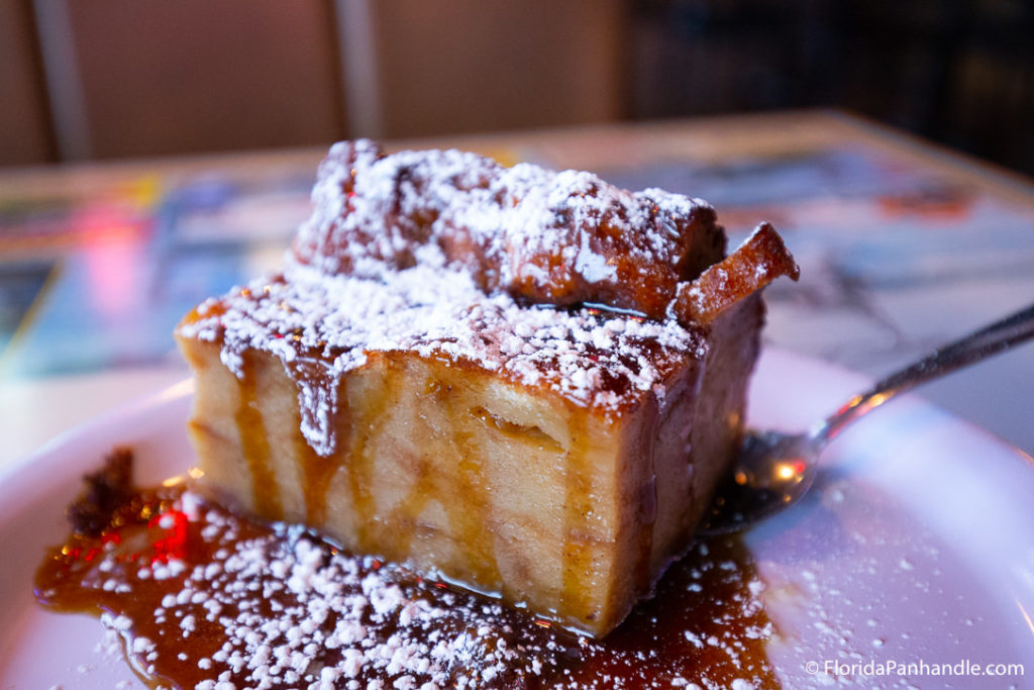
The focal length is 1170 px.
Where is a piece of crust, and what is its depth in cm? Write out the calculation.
Position in the image: (735, 277)
Edges: (675, 315), (785, 245)
Span in the image = √((785 − 675)² + (315 − 245)²) = 130 px
Actual span ≈ 2.2 cm
Depth = focal length × actual span / span in the image = 1170 × 2.2 / 130 = 19.8 cm
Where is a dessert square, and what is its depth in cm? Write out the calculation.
Position in the image: (486, 374)
Edges: (186, 358), (744, 384)
Span in the image = √((744 − 186)² + (384 − 358)²) = 559 px
Actual span ≈ 9.7 cm
Depth = focal length × actual span / span in the image = 1170 × 9.7 / 559 = 20.3 cm
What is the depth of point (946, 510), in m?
0.21
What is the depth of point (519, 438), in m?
0.19
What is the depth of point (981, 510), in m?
0.20
